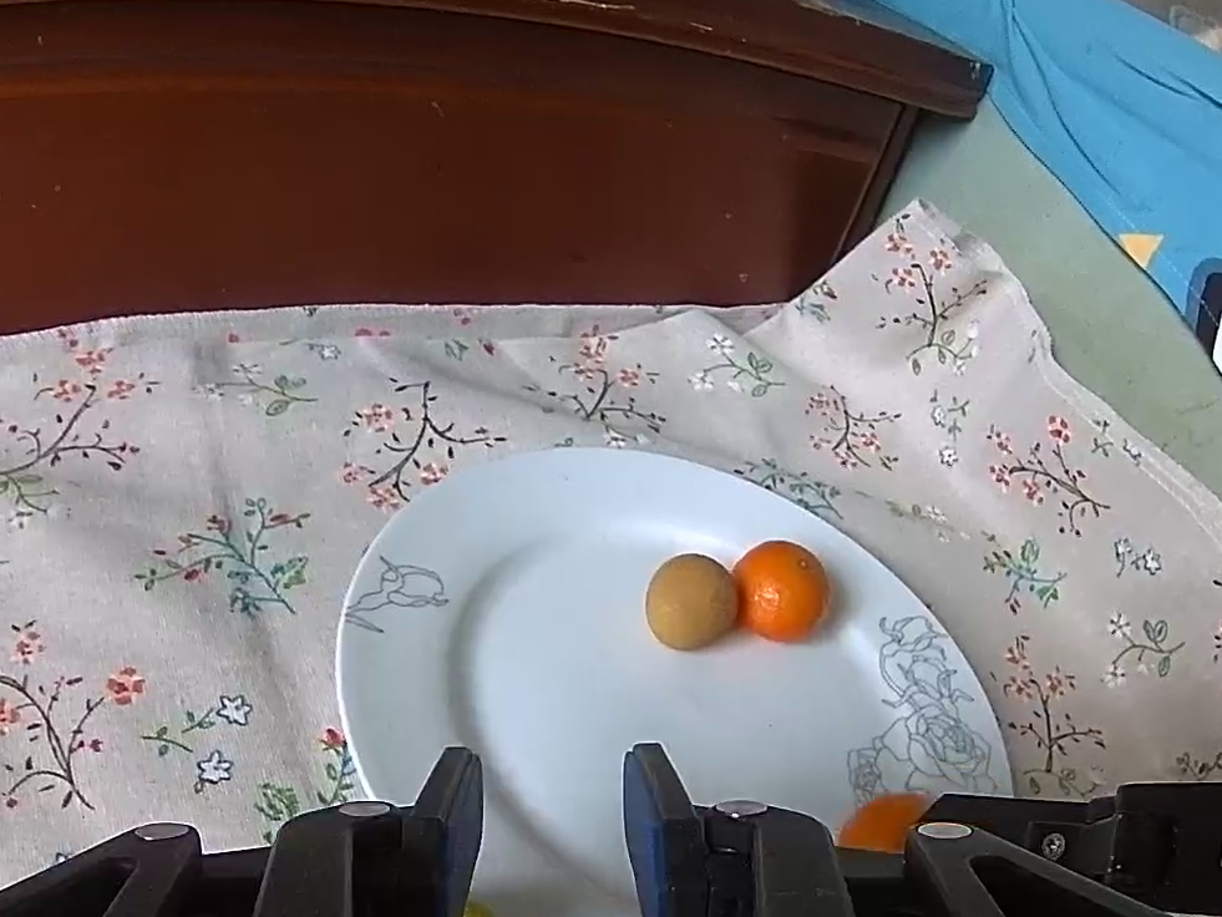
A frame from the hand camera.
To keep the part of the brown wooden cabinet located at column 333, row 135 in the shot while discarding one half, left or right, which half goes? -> right
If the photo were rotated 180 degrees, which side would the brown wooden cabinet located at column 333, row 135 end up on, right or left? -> right
